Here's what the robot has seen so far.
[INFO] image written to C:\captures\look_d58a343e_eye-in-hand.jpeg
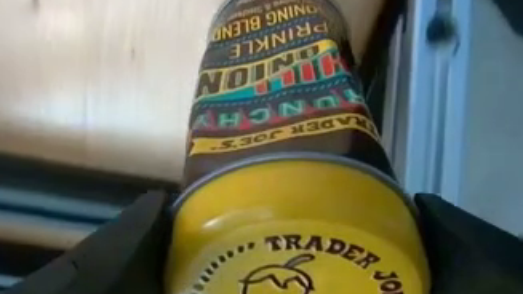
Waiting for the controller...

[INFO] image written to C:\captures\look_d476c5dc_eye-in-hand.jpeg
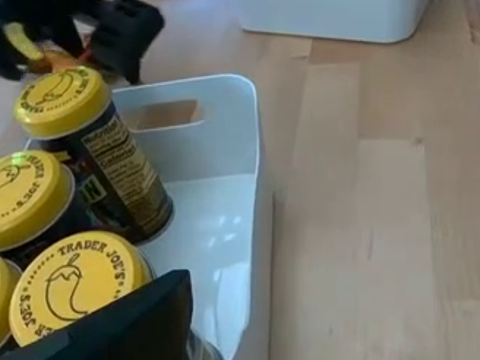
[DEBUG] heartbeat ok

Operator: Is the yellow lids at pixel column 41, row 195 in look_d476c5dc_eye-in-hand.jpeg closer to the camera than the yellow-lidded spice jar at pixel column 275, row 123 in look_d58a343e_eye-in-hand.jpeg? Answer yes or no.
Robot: No
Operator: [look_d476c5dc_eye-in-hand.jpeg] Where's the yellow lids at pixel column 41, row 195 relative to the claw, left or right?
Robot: Left
